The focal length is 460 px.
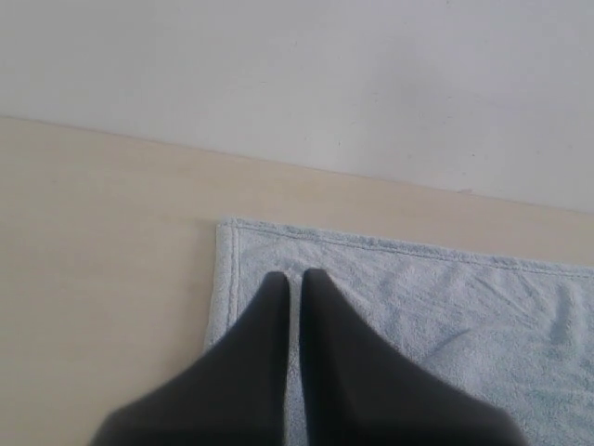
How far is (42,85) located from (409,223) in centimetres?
53.0

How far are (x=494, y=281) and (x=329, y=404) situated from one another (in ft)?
1.69

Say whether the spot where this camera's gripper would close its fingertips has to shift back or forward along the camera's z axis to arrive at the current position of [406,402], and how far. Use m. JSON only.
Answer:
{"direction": "back", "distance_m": 0.061}

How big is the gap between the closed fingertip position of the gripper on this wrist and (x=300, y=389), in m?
0.25

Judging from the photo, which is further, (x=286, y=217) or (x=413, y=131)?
(x=413, y=131)

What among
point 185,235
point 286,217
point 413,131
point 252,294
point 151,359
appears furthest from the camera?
point 413,131

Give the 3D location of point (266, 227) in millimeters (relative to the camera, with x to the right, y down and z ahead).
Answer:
(-33, 29, 526)

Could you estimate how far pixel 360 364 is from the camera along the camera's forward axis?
71 mm

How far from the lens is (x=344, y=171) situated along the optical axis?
0.71 meters

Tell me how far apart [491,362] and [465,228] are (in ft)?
0.83

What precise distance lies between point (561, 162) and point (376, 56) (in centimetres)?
34.4

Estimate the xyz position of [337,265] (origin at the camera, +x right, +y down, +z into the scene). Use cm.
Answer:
(4.5, 6.7, 49.0)

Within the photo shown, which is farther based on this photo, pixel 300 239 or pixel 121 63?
pixel 121 63

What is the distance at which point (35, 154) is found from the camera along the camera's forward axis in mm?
574

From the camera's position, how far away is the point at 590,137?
27.11 inches

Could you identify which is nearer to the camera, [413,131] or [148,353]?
[148,353]

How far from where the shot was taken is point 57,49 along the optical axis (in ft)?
1.98

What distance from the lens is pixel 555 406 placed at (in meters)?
0.38

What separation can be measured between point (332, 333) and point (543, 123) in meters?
0.70

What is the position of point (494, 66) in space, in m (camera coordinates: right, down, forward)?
(0.270, -0.184, 0.626)

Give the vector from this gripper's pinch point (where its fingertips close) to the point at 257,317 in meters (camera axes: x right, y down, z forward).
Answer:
(-0.009, -0.010, -0.031)

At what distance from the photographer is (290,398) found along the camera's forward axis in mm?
333

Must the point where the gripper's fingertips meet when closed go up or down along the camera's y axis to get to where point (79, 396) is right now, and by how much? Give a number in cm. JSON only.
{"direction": "down", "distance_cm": 9.6}

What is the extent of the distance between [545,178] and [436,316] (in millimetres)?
408

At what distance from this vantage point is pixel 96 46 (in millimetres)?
601

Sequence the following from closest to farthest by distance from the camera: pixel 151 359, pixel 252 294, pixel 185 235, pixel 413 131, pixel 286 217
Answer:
pixel 151 359 < pixel 252 294 < pixel 185 235 < pixel 286 217 < pixel 413 131

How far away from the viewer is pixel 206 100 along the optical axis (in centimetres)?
64.4
